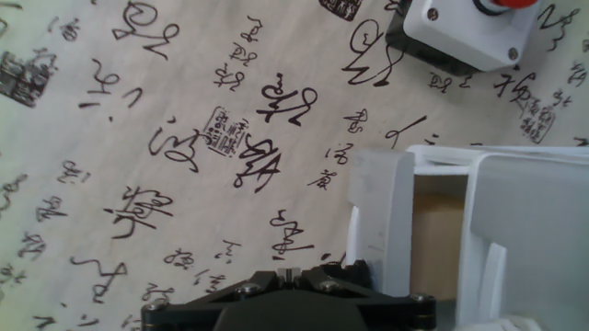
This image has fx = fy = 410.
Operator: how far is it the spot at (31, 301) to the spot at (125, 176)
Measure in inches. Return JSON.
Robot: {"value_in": 4.1}
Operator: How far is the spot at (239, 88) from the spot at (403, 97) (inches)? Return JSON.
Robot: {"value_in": 4.6}
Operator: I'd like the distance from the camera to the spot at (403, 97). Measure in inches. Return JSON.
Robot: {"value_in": 11.9}
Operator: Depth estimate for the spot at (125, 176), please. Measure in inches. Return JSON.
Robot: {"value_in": 11.0}
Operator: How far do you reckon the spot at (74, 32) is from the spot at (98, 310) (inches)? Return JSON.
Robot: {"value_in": 7.3}
